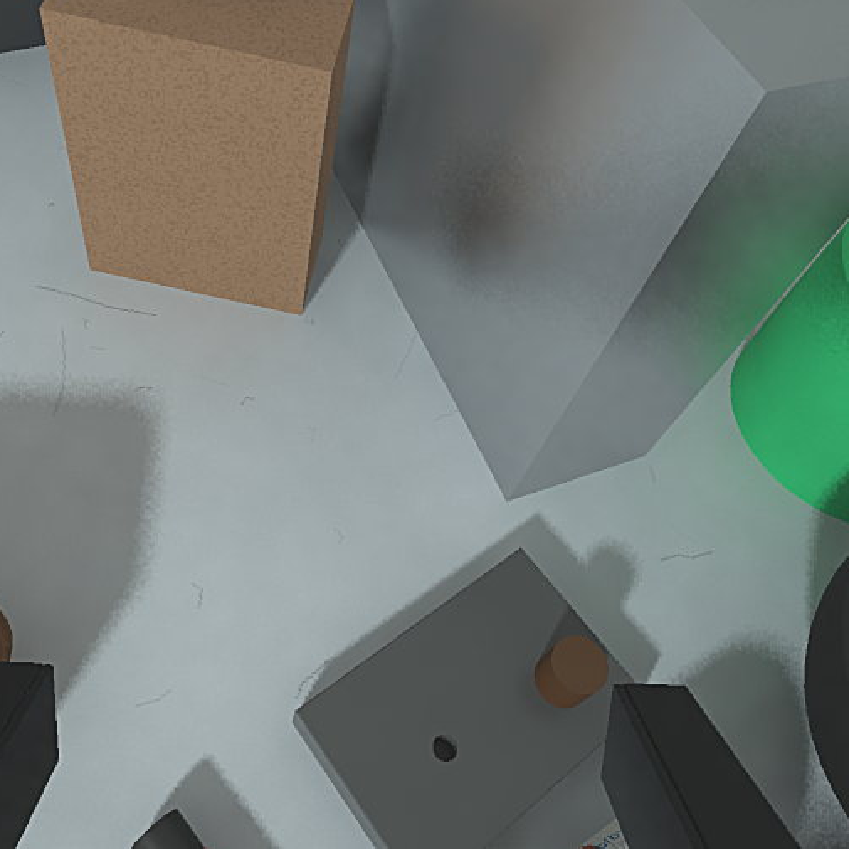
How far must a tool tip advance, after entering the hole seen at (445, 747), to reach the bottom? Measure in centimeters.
0.7cm
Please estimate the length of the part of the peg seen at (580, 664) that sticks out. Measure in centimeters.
1.6cm
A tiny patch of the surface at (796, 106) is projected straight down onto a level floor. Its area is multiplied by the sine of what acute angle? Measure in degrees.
0 degrees
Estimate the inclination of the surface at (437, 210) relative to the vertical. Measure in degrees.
0 degrees
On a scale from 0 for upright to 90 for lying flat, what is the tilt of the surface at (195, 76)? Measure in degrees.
0 degrees
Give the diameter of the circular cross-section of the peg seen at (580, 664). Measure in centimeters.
1.6cm
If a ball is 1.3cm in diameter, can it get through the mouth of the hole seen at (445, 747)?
no
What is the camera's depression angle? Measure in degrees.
57 degrees
